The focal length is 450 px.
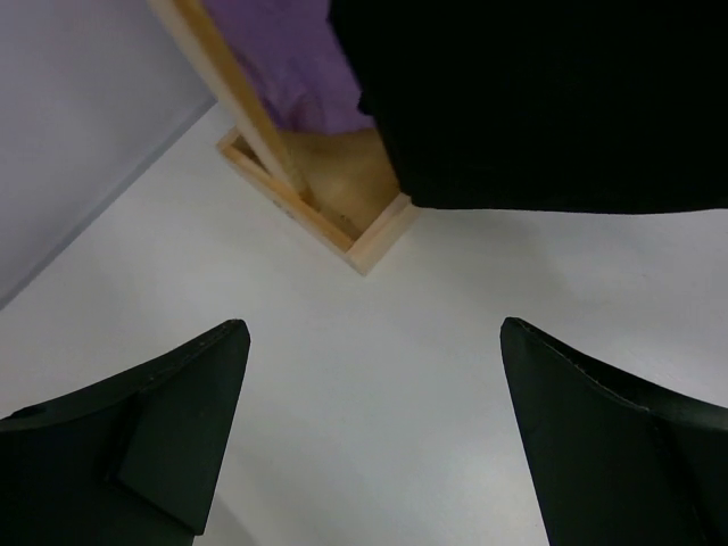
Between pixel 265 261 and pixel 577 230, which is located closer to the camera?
pixel 577 230

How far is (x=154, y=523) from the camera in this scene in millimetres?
90

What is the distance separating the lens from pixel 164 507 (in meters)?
0.09

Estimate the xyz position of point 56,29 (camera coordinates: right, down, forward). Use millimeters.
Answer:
(-324, -253, 454)

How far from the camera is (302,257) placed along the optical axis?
52.1 cm

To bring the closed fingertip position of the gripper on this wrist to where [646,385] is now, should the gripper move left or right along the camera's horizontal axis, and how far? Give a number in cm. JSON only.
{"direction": "right", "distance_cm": 5.5}

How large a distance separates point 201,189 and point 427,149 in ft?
1.23

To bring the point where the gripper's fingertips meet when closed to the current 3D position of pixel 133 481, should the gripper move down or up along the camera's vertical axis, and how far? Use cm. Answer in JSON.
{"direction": "down", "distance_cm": 2.0}

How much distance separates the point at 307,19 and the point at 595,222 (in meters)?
0.35

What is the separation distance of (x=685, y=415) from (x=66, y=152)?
0.65 metres

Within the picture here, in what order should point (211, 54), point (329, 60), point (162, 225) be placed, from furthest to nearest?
point (162, 225)
point (329, 60)
point (211, 54)

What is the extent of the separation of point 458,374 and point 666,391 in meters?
0.37

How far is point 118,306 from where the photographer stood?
0.54m

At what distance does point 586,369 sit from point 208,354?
9.2 cm

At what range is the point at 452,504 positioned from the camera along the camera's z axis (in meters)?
0.41

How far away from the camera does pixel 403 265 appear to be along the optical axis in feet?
1.63

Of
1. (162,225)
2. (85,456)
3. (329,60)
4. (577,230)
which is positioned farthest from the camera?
(162,225)

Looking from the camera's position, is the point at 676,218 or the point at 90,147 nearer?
the point at 676,218

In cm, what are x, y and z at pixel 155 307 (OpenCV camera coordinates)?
(-25.9, 4.1, 53.3)

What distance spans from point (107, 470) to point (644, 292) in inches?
19.32

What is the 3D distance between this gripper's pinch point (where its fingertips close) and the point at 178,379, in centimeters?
6.7

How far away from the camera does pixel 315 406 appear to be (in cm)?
46.4

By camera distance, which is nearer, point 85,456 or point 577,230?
point 85,456

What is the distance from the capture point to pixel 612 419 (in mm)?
79

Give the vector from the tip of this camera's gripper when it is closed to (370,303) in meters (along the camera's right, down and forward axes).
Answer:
(0.000, 0.013, 0.341)

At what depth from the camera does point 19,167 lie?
50.8cm

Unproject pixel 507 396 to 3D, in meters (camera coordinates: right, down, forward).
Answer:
(0.136, 0.121, 0.436)
